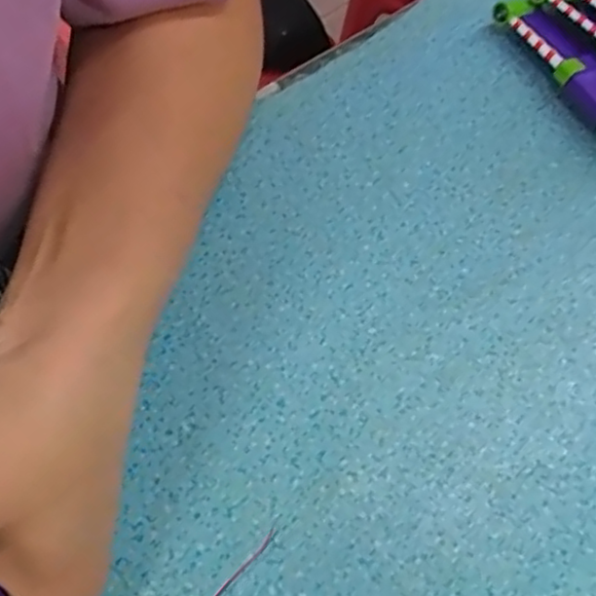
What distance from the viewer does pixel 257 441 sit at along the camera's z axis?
272 mm

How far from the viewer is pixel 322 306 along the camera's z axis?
0.302m

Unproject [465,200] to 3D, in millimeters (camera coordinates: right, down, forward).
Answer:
(84, -49, 332)

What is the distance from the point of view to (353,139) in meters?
0.347

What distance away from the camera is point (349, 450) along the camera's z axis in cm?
27.0

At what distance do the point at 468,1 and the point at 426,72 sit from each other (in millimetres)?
61

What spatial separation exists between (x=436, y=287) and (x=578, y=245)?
7.7 cm

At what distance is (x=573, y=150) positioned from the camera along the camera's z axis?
34.8 cm

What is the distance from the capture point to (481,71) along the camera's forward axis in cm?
37.2

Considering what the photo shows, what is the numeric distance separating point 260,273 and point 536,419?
13.7 cm

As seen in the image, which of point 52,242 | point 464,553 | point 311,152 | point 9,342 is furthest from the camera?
point 311,152

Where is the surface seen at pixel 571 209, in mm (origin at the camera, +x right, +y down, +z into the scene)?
(137, -44, 331)

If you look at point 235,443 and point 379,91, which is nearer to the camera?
point 235,443

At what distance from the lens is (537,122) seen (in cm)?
35.5

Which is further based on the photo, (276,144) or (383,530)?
(276,144)

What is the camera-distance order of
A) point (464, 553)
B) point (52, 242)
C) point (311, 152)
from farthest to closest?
point (311, 152) → point (464, 553) → point (52, 242)

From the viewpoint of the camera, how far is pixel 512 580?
249 millimetres

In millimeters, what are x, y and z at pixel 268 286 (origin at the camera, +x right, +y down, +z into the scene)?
(-13, -5, 306)

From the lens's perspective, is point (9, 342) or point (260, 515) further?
point (260, 515)

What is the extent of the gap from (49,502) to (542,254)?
241 millimetres

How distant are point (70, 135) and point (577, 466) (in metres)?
0.236

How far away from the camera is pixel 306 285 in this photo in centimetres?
30.6

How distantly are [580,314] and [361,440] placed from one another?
119mm
